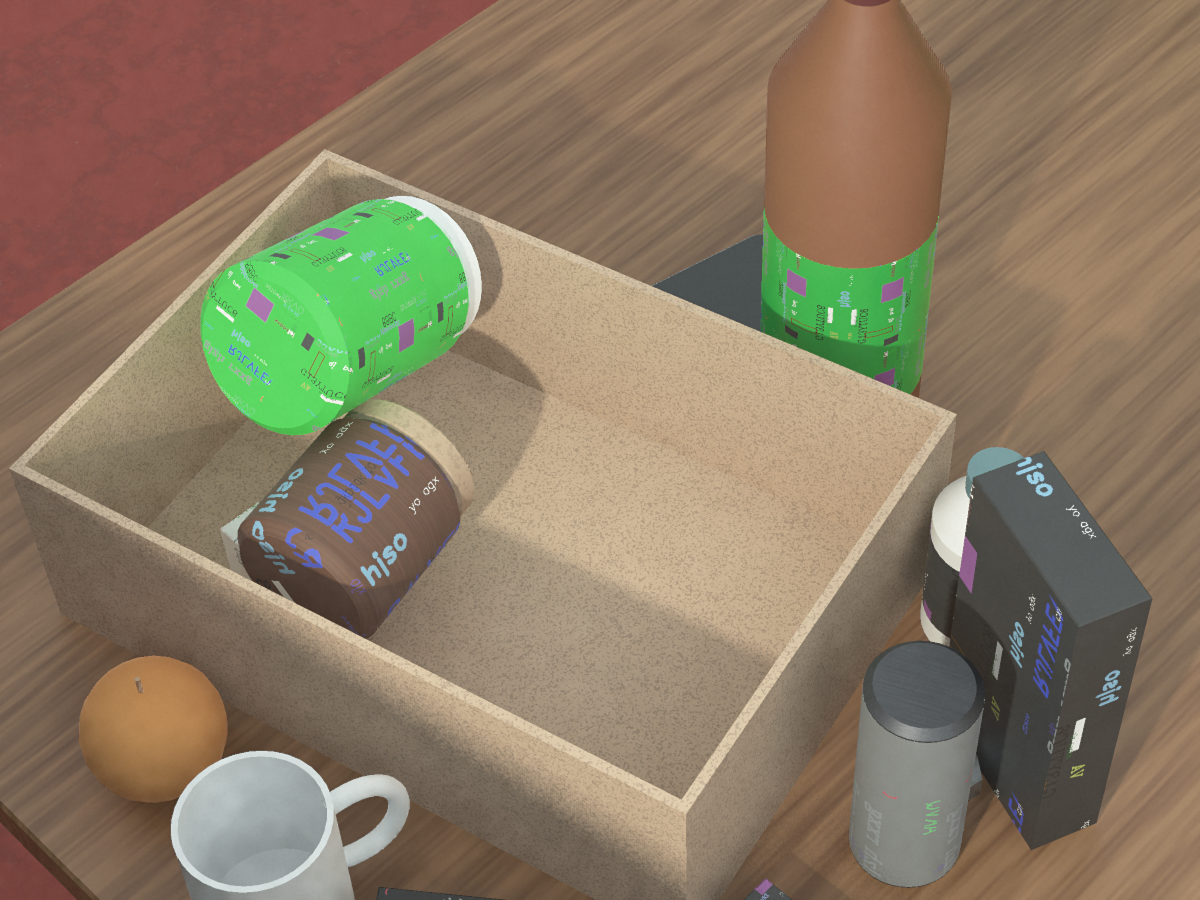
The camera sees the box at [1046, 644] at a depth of 1.01 metres.
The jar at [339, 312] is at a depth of 1.11 metres.
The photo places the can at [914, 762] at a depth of 1.01 metres.
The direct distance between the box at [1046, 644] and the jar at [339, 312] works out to 0.36 metres.
